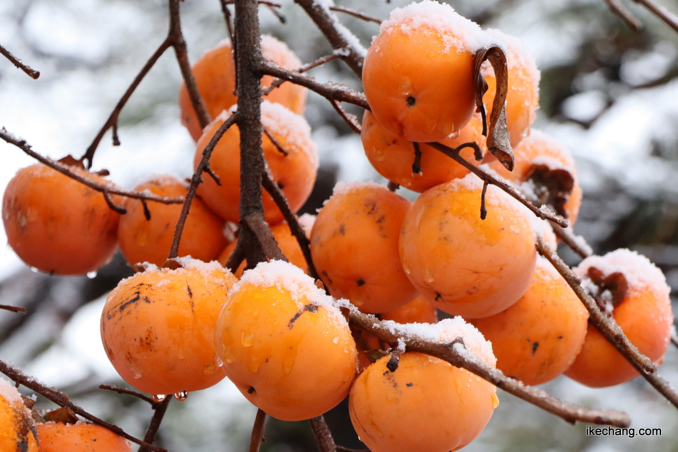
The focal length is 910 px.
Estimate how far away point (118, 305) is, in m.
0.449
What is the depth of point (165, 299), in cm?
44.5
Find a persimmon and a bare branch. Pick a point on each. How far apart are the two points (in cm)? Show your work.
Persimmon: pixel (286, 342), depth ≈ 40.1 cm
Bare branch: pixel (487, 373), depth ≈ 36.4 cm
Gap in the image plane ≈ 8.3 cm
Depth gap = 40.1 - 36.4 = 3.7 cm
Total distance = sqrt(gap in the image plane^2 + depth gap^2) = sqrt(8.3^2 + 3.7^2) = 9.1 cm
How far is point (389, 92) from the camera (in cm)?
42.7
